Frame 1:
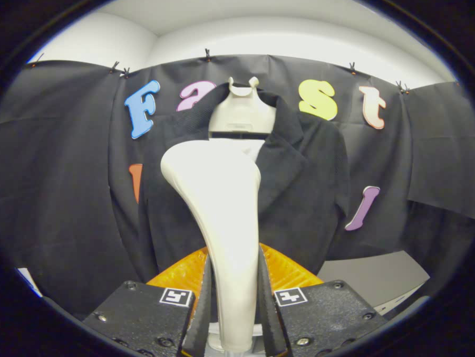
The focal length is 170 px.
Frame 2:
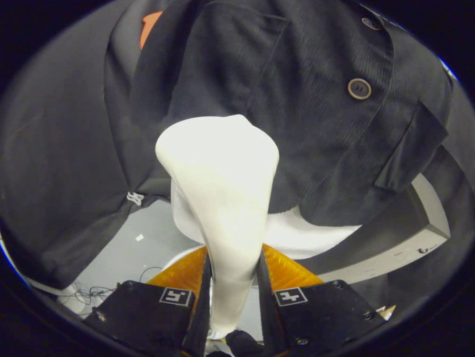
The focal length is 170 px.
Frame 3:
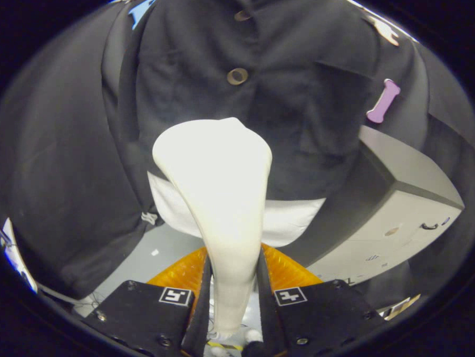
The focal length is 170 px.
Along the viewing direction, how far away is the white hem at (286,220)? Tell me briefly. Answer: The distance from the camera to the white hem at (286,220) is 0.27 m.
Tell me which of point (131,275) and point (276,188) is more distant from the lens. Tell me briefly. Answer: In this photo, of point (131,275) and point (276,188), the more distant one is point (131,275).
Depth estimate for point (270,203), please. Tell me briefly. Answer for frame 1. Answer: The camera is separated from point (270,203) by 0.27 m.
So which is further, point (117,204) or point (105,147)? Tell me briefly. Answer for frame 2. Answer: Comparing point (105,147) and point (117,204), the more distant object is point (117,204).
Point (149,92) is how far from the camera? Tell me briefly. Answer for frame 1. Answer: From where the picture was taken, point (149,92) is about 0.72 m away.
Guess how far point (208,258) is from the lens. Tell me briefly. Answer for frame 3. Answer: Point (208,258) has a depth from the camera of 0.11 m.
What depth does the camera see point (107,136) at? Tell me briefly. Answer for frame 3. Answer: Measured from the camera, point (107,136) is 0.71 m away.
